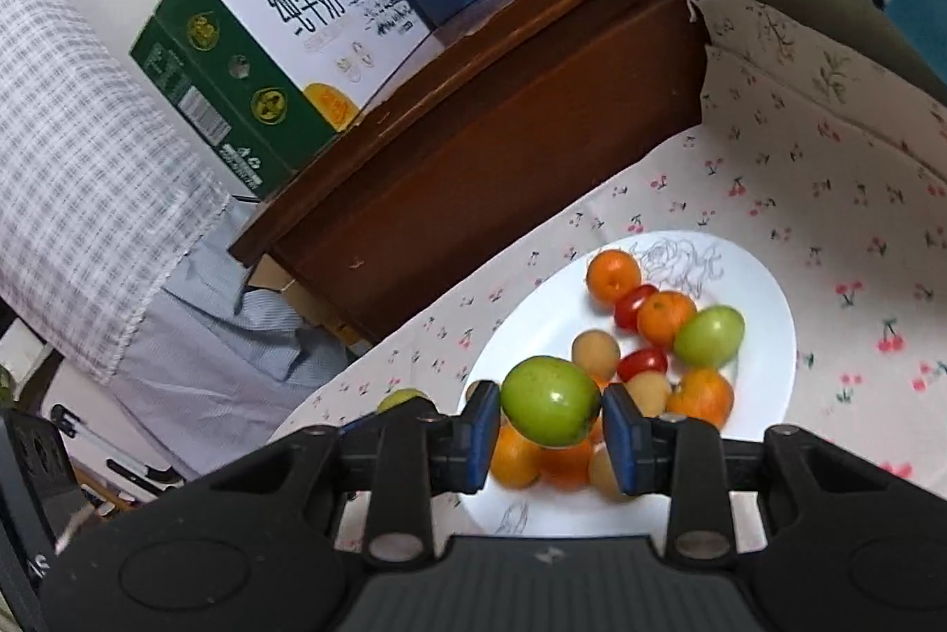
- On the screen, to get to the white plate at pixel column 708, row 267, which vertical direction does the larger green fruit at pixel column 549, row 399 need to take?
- up
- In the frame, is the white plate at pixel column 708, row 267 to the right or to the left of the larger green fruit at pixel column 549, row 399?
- right
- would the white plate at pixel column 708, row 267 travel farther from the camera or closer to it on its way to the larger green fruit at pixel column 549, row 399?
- closer
